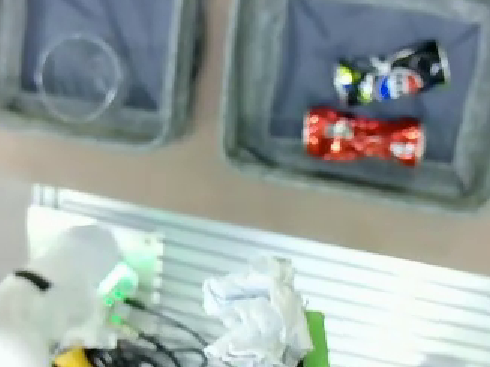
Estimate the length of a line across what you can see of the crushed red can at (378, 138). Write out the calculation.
Actual span ≈ 12.5 cm
Edge pixels: (303, 131), (425, 143)
Span in pixels = √((425 - 303)² + (143 - 131)²) = 123 px
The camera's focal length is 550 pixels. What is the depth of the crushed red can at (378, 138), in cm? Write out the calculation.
Depth = focal length × actual span / span in pixels = 550 × 12.5 / 123 = 55.9 cm
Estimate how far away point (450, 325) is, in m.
0.795
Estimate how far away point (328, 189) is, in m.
0.546
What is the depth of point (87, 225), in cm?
86.0
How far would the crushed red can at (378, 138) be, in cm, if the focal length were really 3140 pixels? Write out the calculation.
Depth = focal length × actual span / span in pixels = 3140 × 12.5 / 123 = 319.1 cm
